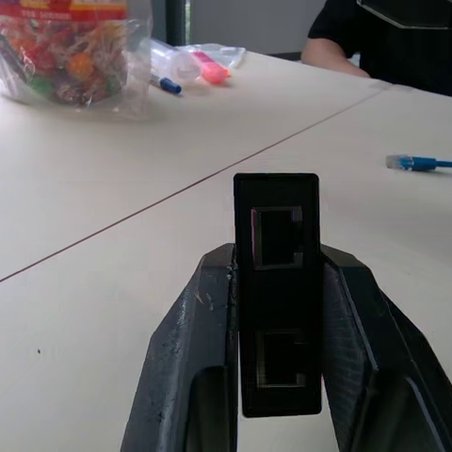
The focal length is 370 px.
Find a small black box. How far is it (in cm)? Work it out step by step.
Position in the image: (277, 302)
Opposite edges: (276, 173), (285, 416)
Apparent size = √((285 - 276)² + (416 - 173)²) = 243 px
Actual size ≈ 5.5 cm
Depth = focal length × actual size / apparent size = 370 × 5.5 / 243 = 8.4 cm
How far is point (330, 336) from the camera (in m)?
0.076
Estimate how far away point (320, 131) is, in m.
0.423
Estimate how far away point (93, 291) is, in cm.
18.4
